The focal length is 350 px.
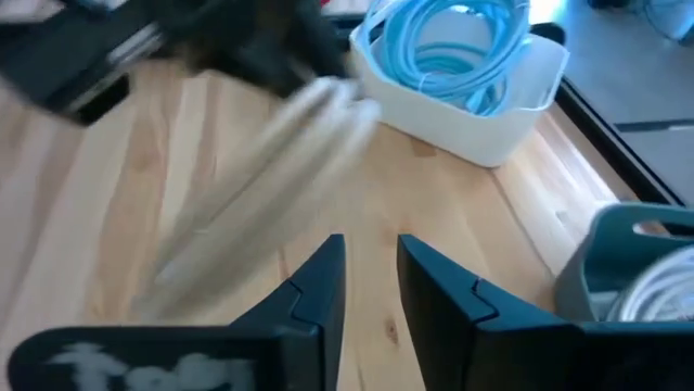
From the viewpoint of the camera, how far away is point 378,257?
0.285 meters

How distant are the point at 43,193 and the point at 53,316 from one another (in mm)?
121

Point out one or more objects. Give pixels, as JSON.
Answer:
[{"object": "coil", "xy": [255, 179]}]

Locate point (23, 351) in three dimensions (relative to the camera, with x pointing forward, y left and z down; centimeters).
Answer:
(3.5, 3.2, 1.6)

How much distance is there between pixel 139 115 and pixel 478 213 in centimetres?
35.7

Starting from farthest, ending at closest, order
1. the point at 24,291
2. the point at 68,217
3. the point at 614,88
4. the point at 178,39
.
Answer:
the point at 614,88
the point at 68,217
the point at 24,291
the point at 178,39

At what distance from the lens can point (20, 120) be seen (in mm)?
356

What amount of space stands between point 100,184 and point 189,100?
13.2cm

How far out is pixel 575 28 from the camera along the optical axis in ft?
8.278

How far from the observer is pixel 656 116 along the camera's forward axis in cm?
191.1

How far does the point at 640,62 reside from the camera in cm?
226.5

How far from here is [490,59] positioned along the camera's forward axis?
1.063 ft

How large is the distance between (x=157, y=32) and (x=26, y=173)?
0.289 meters

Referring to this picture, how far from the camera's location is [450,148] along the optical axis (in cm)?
35.9

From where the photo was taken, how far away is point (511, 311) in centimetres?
6.4

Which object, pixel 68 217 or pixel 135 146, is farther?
pixel 135 146

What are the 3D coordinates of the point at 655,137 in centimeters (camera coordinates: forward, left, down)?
(179.4, -159.3, -29.1)

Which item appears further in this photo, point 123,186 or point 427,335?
point 123,186
